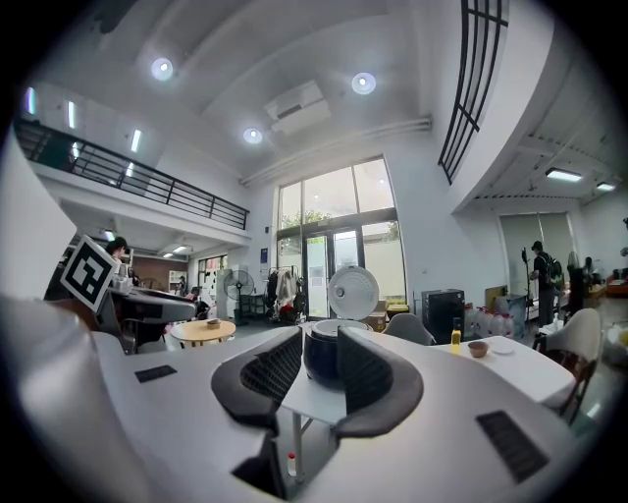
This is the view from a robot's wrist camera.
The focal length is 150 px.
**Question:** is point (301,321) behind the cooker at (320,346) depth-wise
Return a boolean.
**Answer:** True

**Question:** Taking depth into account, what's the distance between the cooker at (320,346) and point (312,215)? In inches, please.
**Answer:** About 176.5 in apart.

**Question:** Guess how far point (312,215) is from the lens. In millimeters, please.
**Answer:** The camera is 4678 mm from point (312,215).

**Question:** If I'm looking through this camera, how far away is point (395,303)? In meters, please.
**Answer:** I'd say 3.319 m.

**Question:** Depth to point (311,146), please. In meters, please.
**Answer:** I'd estimate 4.121 m.

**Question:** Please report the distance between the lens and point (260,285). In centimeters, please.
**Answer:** 477.8 cm from the camera.

